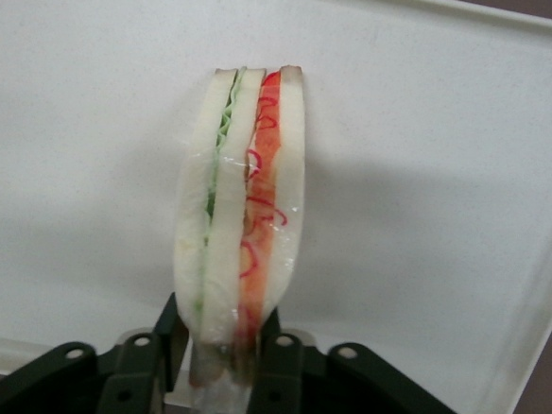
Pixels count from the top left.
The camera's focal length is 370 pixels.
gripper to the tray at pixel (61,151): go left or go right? The answer is left.
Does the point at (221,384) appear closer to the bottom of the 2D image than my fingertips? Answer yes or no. Yes.
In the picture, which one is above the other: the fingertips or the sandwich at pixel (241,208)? In the picture, the sandwich at pixel (241,208) is above the fingertips.
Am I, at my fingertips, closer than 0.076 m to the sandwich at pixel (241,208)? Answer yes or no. yes
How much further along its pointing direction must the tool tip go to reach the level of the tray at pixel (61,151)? It's 0.060 m.
